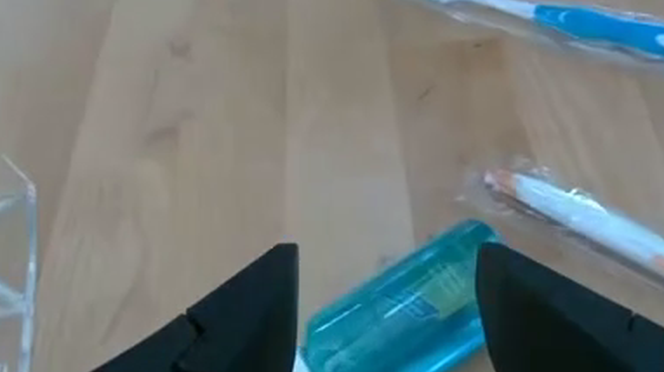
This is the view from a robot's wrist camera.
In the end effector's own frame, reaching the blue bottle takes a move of one centimetre right, four centimetres down and four centimetres forward.
